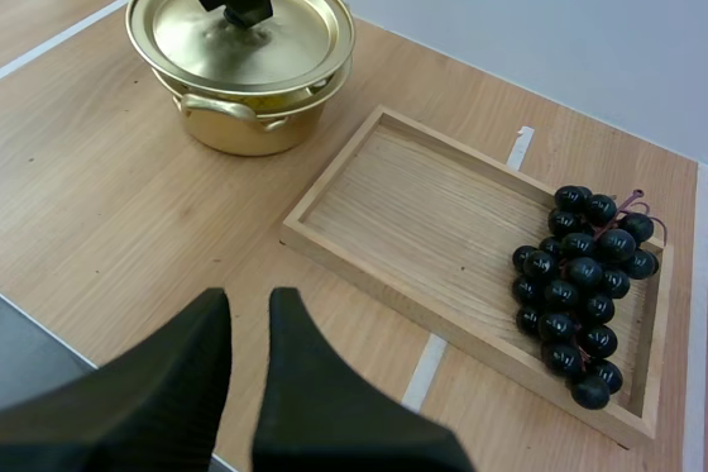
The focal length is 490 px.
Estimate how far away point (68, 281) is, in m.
0.335
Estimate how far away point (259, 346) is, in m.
0.320
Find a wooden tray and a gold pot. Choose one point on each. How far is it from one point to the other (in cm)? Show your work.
Wooden tray: pixel (417, 217), depth ≈ 39.0 cm
Gold pot: pixel (250, 90), depth ≈ 33.8 cm
Gap across the image ≈ 15.6 cm
Depth gap = 39.0 - 33.8 = 5.2 cm
Straight-line distance = √(gap across the image² + depth gap²) = √(15.6² + 5.2²) = 16.4 cm
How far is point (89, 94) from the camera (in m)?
0.451
